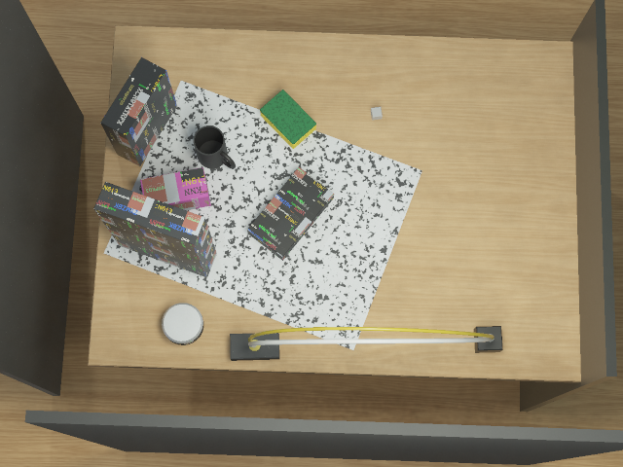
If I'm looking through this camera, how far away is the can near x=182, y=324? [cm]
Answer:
229cm.
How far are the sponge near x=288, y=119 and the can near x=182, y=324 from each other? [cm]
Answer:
50cm.
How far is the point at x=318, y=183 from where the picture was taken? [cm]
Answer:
236cm.
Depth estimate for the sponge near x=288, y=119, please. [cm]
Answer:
239cm.
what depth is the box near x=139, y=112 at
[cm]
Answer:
221cm.
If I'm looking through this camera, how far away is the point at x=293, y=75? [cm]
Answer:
246cm.
